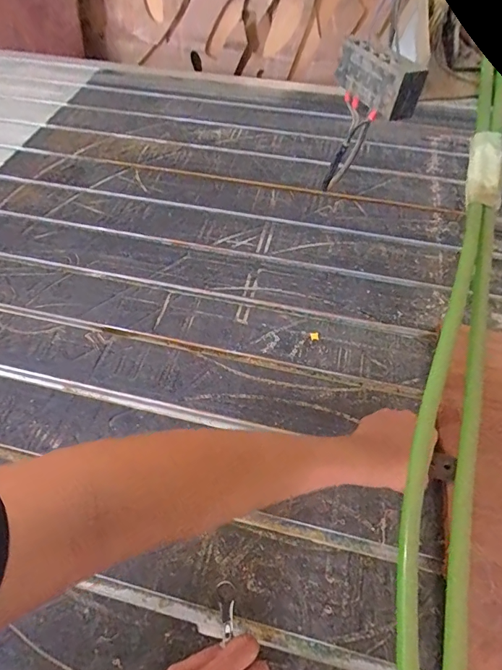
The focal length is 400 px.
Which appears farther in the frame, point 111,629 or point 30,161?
point 30,161

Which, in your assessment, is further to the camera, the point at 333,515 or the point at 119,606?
the point at 333,515

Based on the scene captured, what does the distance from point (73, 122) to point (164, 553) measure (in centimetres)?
101.8

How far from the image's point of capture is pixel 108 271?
2.199 feet

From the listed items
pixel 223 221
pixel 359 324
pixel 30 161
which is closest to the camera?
pixel 359 324

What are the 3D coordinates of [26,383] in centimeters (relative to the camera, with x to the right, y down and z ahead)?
(-30.5, 6.6, 53.8)

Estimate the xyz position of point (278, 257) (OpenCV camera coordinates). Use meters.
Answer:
(0.046, -0.130, 0.689)

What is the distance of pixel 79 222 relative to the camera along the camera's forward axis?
0.759 metres

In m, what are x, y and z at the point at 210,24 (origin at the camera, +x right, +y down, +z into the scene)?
(-0.152, -1.141, 1.518)

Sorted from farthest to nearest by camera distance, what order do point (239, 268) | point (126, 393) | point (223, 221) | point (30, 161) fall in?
point (30, 161), point (223, 221), point (239, 268), point (126, 393)

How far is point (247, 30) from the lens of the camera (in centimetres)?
152.1

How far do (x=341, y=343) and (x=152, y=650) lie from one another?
0.420 metres

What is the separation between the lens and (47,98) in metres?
1.081

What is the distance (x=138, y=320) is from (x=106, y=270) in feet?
0.455

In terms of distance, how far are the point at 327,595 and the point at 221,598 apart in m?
0.109

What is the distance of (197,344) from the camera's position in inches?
22.82

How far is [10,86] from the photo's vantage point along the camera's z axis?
3.617 feet

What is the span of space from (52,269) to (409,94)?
2.017 ft

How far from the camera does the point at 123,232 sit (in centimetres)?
72.6

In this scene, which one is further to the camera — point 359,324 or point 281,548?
point 359,324

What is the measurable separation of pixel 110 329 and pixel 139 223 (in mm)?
249

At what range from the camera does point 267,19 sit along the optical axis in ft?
4.841

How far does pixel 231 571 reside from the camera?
40.8 cm
